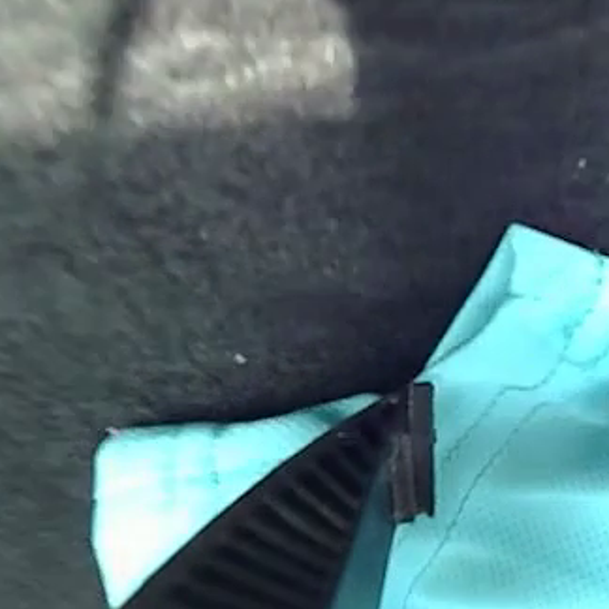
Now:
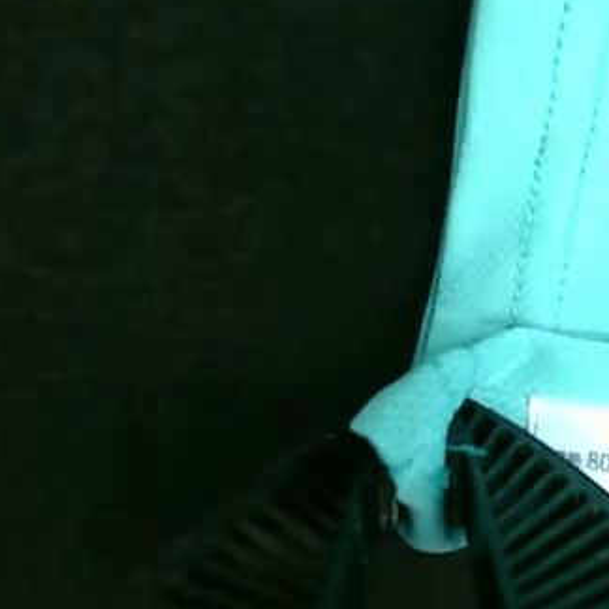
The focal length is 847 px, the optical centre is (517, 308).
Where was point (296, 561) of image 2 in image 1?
on the gripper
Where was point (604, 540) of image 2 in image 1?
on the gripper
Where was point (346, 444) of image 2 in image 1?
on the gripper
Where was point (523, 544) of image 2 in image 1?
on the gripper
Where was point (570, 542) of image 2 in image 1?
on the gripper
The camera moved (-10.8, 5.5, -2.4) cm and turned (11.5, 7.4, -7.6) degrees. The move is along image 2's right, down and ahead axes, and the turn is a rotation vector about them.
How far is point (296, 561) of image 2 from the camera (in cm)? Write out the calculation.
In image 1: it moves with the camera, so can't triangulate
Depth by eye ≈ 9.6 cm
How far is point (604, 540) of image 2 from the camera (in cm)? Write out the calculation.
In image 1: it moves with the camera, so can't triangulate
Depth by eye ≈ 9.9 cm
